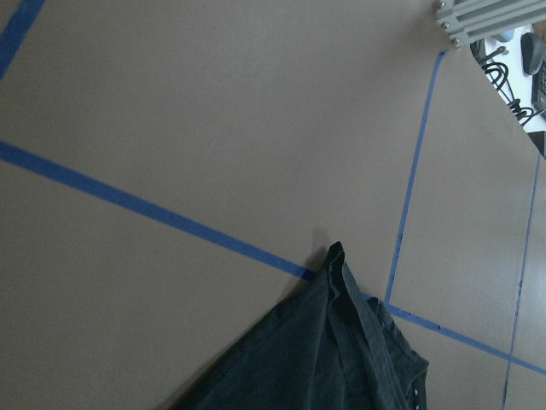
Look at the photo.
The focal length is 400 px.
Figure out the depth difference between pixel (368, 308) and the closer pixel (33, 61)
[centimeters] Number only.
18.1

pixel (193, 83) vs pixel (537, 104), which is further away
pixel (537, 104)

Tell me which of pixel (389, 360) and pixel (113, 146) is more distant from the lens.
pixel (389, 360)

Straight-line distance, pixel (537, 104) to pixel (33, 61) (centimeters)? Number only.
119.1

how far pixel (36, 69) from pixel (193, 83)
[centimeters] Number only.
10.1

